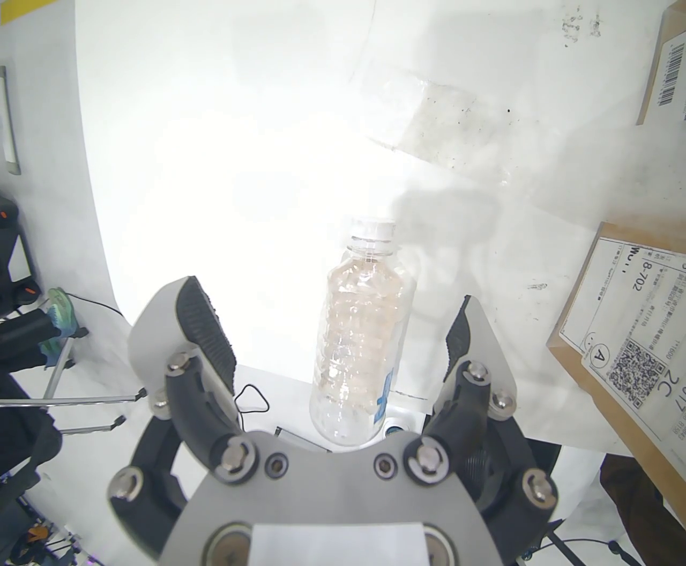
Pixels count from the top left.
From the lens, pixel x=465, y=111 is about 16.2 cm away.
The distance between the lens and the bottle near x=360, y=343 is 18.4 cm.
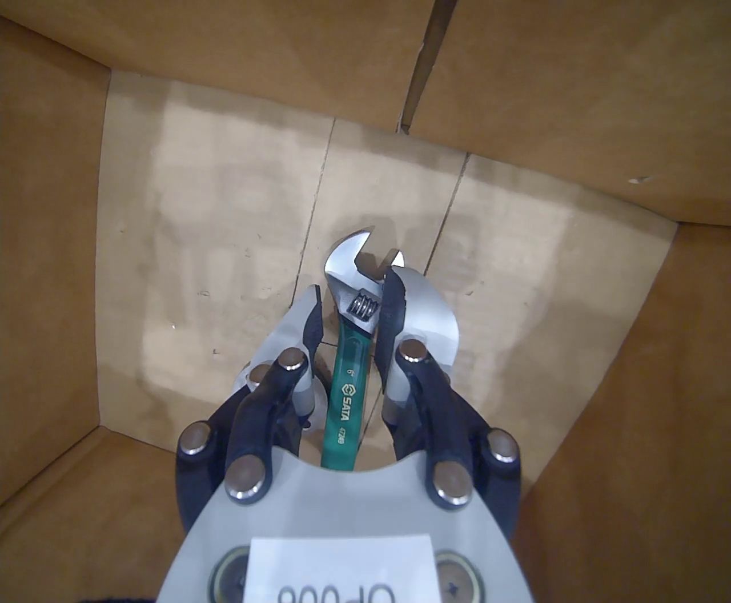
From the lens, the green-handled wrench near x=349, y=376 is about 12.5 cm away.
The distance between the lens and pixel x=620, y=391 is 12.8 cm.
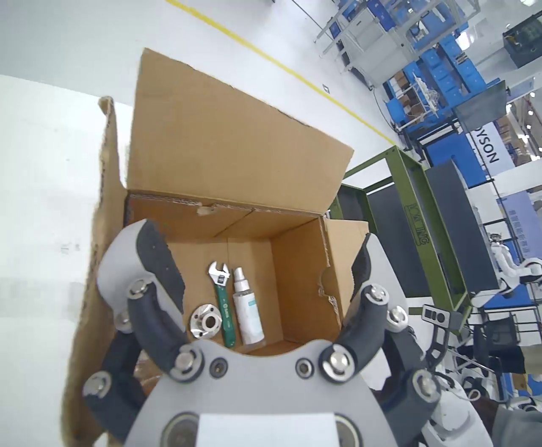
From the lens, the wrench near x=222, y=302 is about 36.0 cm away.
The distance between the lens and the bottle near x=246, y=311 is 34.9 cm.
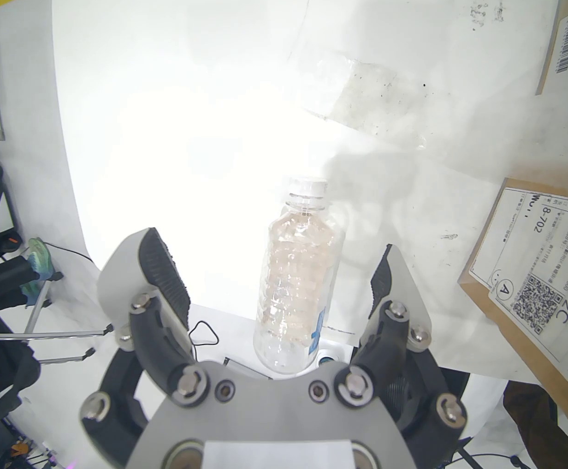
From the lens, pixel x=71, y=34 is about 19.6 cm away.
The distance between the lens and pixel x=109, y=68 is 20.2 cm.
